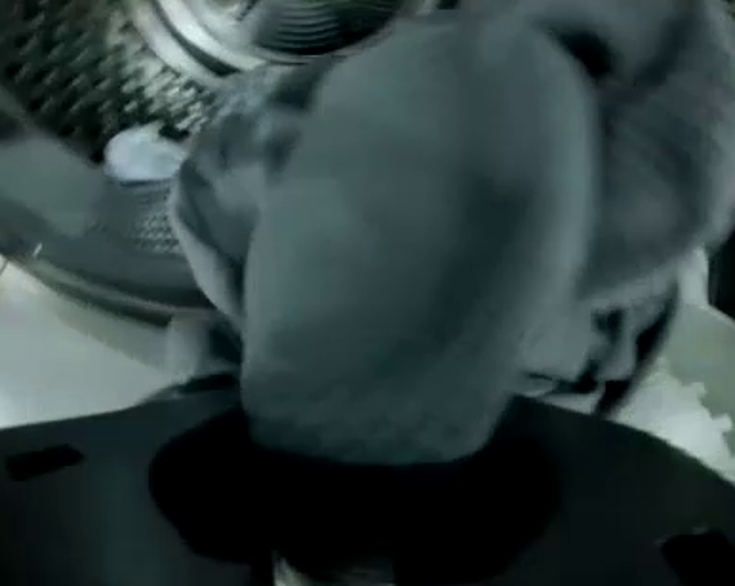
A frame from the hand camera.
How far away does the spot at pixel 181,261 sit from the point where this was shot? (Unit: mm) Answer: About 181 mm.
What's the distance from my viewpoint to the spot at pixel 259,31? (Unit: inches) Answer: About 13.7 in.
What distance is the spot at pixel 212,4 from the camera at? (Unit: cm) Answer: About 29.1 cm.
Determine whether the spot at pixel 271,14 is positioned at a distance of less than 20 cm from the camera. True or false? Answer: False.
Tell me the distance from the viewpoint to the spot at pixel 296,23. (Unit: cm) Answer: About 34.4 cm.
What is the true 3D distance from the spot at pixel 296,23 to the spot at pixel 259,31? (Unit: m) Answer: About 0.067 m.
